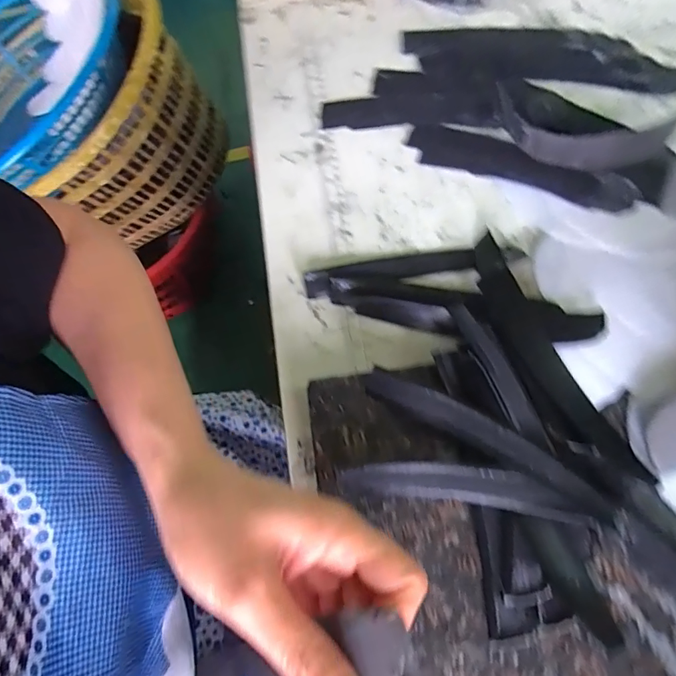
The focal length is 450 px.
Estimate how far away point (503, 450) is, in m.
0.27
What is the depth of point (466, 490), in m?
0.26
